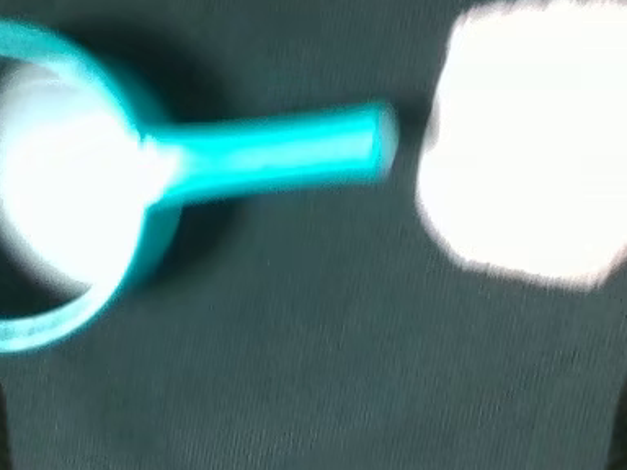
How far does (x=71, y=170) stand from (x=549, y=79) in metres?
0.186

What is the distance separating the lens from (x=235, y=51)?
1.241 ft

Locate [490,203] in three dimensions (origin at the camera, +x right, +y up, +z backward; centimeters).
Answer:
(5.8, 1.0, -32.7)

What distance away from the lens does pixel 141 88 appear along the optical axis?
1.212 feet

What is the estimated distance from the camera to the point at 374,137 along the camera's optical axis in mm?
322

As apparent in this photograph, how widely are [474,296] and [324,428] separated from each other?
7.7 cm

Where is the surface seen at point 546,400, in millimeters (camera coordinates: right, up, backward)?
(85, -60, -373)

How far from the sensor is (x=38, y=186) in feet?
1.281

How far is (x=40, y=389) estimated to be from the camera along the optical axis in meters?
0.404

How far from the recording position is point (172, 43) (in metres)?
0.382

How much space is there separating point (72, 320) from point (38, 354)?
0.074 meters

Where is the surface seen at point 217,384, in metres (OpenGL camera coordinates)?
(-0.038, -0.059, -0.393)

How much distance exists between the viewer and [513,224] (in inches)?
12.88

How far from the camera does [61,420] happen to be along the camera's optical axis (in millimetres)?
404

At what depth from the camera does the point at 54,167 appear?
1.276 feet

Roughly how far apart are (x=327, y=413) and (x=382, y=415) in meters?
0.021

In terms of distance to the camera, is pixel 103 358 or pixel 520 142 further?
pixel 103 358

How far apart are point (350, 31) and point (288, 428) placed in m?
0.154

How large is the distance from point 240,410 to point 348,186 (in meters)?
0.098
